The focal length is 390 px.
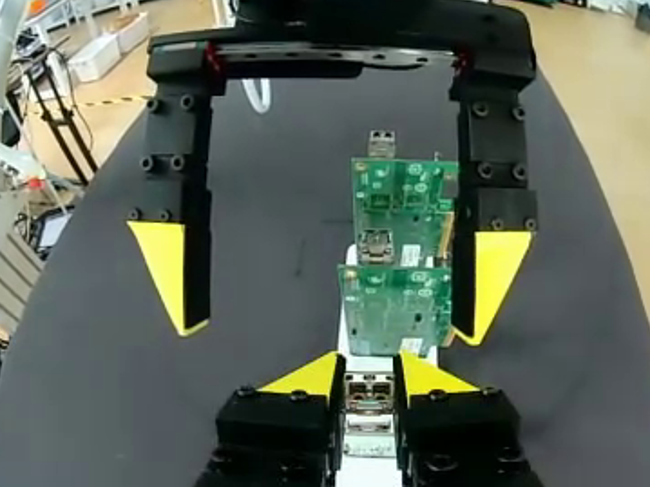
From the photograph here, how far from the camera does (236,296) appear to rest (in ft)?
1.134

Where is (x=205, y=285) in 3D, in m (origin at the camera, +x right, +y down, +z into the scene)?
(-0.041, 0.014, 0.127)

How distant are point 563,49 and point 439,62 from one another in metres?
2.902

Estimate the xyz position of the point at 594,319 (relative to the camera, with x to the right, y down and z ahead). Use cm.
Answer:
(24.2, 7.5, 28.2)

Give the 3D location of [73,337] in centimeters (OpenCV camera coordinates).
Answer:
(-26.7, 10.1, 33.0)

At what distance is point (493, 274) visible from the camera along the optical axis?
0.348 feet

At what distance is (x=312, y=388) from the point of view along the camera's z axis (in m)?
0.095

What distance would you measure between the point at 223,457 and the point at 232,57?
0.407 feet

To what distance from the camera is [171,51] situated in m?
0.115

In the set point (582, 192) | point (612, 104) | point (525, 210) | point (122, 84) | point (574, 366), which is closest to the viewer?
point (525, 210)

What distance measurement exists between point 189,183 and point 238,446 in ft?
0.260

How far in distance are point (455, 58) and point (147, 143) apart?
0.354 ft

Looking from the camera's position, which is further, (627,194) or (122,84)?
(122,84)

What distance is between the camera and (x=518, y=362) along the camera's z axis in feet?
0.902

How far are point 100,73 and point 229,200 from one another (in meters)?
2.955

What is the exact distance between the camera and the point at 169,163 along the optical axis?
116 millimetres

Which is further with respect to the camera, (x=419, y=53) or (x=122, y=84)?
(x=122, y=84)

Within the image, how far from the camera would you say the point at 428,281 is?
0.608ft

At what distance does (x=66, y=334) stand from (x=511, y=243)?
0.416 m

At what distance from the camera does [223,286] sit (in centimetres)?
35.2

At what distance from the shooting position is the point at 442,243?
0.894 feet

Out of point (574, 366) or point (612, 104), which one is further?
point (612, 104)

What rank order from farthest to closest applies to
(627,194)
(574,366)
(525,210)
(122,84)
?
(122,84), (627,194), (574,366), (525,210)
